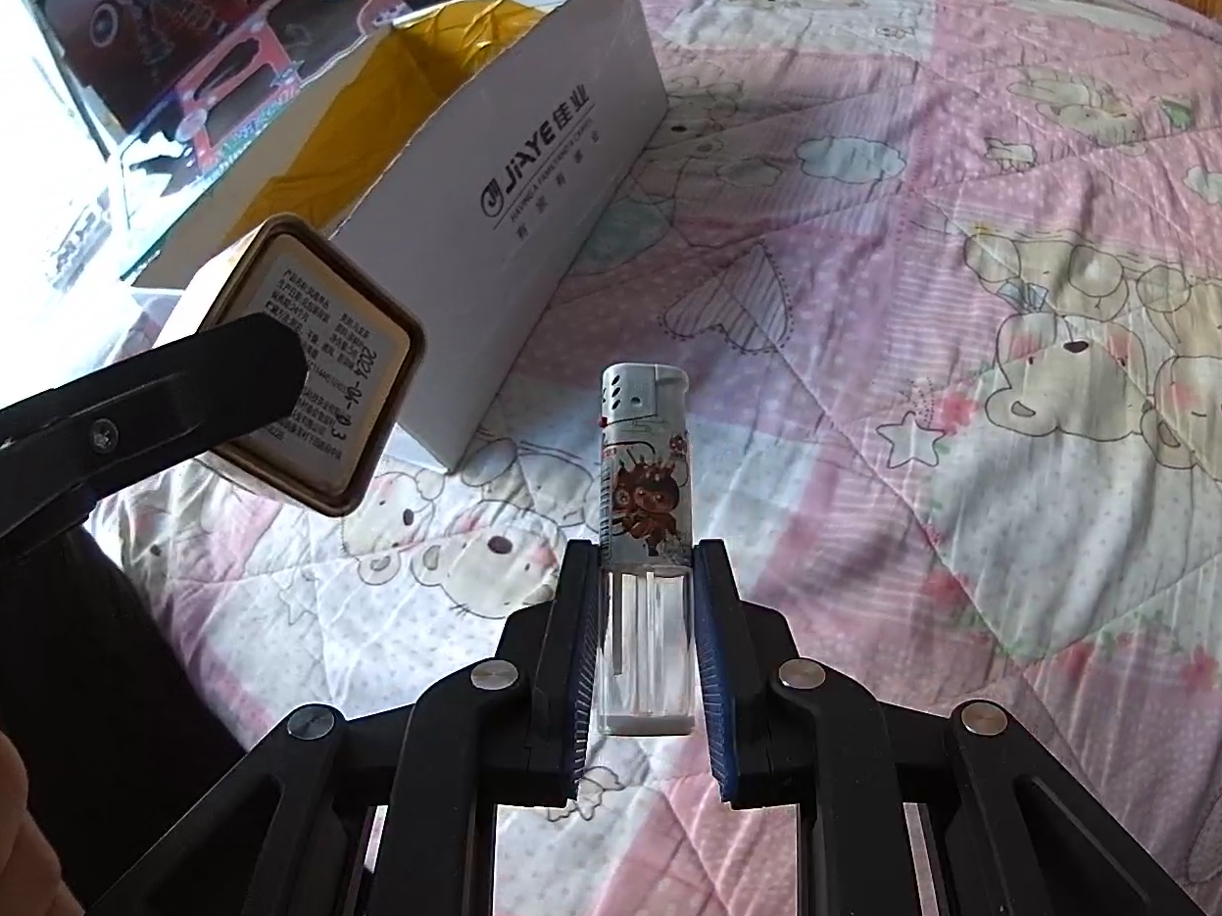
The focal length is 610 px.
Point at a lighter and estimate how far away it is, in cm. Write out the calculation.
Location: (648, 652)
Endpoints: (600, 549), (691, 549)
Size in the image = 691 - 600 = 91 px
Actual size ≈ 1.8 cm
Depth = focal length * actual size / size in the image = 610 * 1.8 / 91 = 12.1 cm
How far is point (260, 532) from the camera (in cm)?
28.7
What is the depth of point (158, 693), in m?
0.241
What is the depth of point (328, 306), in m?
0.105
